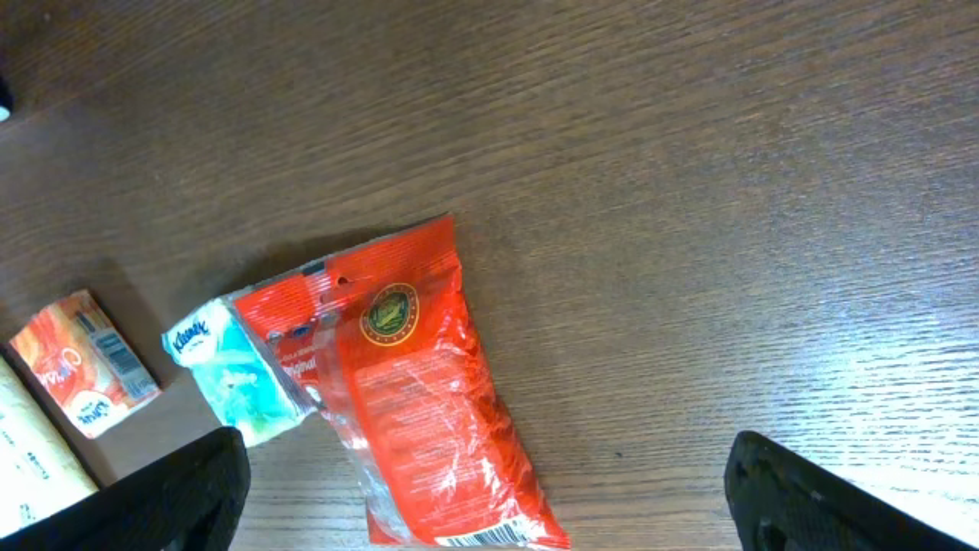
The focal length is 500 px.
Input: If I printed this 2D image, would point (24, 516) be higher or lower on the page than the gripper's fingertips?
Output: lower
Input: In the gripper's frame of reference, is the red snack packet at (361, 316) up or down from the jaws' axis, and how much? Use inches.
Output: down 1.4
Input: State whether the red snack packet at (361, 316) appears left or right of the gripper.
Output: left
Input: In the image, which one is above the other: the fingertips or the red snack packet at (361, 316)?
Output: the red snack packet at (361, 316)
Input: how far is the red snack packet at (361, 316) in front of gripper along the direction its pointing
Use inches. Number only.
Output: 4.6
